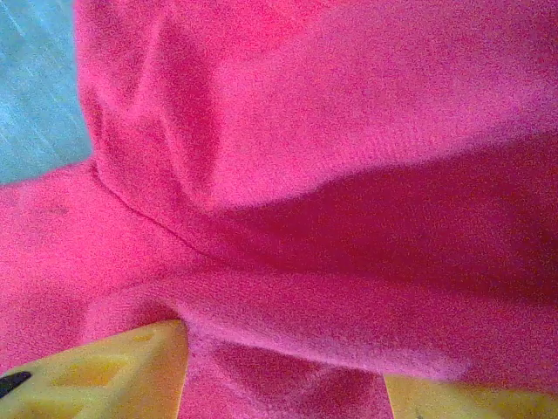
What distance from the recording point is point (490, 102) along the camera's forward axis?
0.249 feet

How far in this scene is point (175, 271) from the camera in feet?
0.374

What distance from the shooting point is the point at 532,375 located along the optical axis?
0.060 metres

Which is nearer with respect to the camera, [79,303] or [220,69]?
[220,69]

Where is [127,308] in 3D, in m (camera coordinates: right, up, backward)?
(-0.046, -0.030, -0.101)

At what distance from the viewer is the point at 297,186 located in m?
0.095

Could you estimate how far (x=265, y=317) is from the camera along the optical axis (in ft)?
0.282

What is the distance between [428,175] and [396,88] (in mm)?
24

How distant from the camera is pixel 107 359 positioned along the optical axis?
70 mm

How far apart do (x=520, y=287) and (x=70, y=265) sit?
14.5 cm

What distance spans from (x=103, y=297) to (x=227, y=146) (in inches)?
2.80

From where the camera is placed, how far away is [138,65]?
10.4 cm

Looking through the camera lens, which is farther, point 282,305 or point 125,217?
point 125,217

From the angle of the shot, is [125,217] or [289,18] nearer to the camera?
[289,18]

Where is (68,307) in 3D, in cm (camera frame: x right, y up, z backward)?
(-8.2, -3.9, -12.9)

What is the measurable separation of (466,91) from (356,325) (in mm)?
58

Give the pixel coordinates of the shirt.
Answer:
[349,297]

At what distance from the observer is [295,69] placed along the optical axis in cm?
9.1
